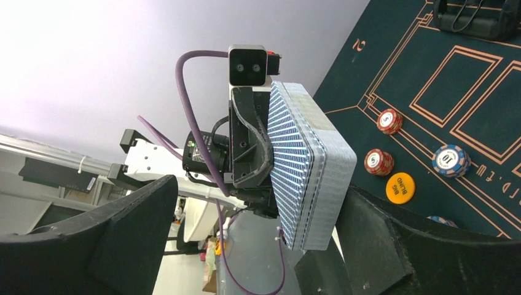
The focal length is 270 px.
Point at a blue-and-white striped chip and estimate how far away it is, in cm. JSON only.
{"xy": [451, 160], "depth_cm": 33.6}
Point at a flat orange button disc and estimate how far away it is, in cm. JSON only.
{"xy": [400, 187], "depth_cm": 40.5}
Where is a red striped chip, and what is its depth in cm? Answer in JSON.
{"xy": [389, 120], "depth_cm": 45.1}
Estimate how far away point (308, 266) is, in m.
0.55
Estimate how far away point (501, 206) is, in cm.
29.0
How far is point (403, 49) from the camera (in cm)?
49.6
